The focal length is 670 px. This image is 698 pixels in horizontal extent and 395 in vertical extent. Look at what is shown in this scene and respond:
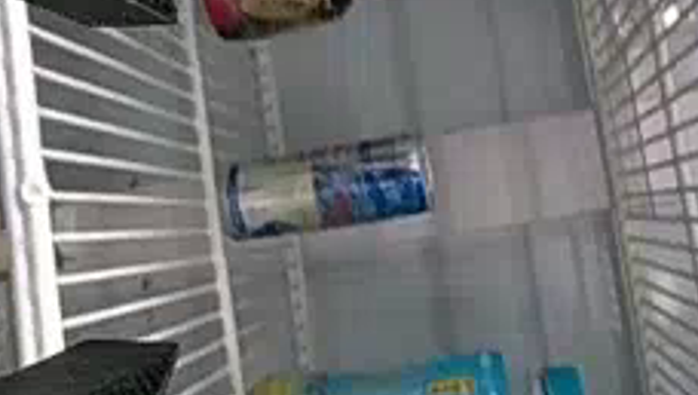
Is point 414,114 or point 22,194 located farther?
point 414,114

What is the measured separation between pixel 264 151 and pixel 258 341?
0.165 metres

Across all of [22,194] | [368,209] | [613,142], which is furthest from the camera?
[613,142]

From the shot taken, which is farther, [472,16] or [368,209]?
[472,16]

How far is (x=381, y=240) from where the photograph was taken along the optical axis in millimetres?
579

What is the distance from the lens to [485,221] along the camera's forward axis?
55.6 centimetres

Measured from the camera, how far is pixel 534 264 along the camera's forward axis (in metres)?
0.563

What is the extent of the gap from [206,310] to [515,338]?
0.911 feet

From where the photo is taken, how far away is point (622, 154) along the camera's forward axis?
0.497m

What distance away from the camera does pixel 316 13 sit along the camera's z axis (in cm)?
44.3

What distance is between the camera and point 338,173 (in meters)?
0.412

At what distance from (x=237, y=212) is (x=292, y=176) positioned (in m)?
0.042

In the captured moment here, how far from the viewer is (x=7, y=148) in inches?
10.11

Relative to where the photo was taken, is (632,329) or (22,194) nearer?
(22,194)

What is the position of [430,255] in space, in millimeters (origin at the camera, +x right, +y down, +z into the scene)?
(72, 51, 581)

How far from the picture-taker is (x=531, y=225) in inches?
22.16

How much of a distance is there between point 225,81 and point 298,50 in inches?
3.27

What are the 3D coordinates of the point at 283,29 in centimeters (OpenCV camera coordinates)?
(-4.4, -11.5, 45.6)

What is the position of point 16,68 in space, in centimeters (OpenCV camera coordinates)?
(-12.4, -4.9, 25.9)

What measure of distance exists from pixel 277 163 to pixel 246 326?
0.148 metres

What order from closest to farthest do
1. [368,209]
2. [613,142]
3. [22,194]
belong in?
1. [22,194]
2. [368,209]
3. [613,142]

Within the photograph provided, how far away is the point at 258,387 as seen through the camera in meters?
0.432

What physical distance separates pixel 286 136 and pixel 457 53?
0.553 feet
